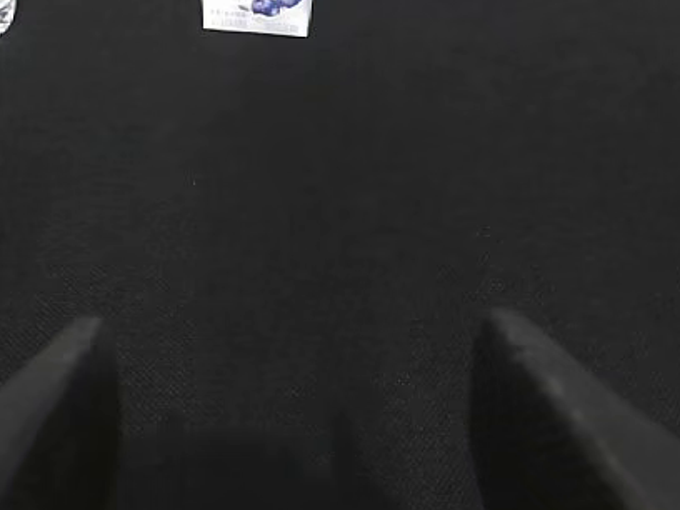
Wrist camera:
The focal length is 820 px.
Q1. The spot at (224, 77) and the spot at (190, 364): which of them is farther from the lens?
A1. the spot at (224, 77)

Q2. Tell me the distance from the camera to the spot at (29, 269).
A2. about 30.1 cm

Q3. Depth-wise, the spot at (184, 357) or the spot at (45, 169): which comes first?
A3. the spot at (184, 357)

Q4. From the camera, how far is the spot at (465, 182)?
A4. about 33.3 cm

